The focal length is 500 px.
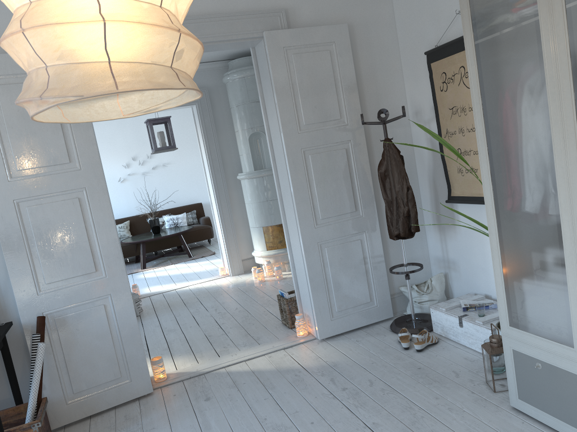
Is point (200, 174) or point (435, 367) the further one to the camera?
point (200, 174)

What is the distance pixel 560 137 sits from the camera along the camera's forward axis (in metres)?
1.93

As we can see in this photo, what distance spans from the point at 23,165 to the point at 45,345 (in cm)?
109

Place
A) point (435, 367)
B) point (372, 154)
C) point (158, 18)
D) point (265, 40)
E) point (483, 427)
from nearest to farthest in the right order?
point (158, 18)
point (483, 427)
point (435, 367)
point (265, 40)
point (372, 154)

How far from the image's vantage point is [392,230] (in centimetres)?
368

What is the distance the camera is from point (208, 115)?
6492 millimetres

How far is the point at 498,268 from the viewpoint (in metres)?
2.40

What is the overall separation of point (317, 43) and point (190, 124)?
7.09 m

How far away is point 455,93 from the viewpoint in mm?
3468

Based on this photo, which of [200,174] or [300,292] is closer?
[300,292]

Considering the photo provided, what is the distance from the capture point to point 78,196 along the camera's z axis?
3201 millimetres

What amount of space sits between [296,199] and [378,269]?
0.90 m

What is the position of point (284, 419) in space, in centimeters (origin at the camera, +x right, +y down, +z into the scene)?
(-2, 110, 283)

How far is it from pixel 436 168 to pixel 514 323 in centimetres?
192

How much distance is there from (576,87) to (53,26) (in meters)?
4.48

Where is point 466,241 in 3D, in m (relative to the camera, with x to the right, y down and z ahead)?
(1.34, 0.12, 3.75)

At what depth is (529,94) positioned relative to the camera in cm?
438

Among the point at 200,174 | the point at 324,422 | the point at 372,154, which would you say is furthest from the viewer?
the point at 200,174

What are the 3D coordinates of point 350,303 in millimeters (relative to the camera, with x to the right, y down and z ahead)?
(490, 617, 3930)

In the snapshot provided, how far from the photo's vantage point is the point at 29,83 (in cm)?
82

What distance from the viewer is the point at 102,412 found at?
3331mm

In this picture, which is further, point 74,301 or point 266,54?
point 266,54

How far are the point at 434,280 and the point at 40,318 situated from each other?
2857 millimetres
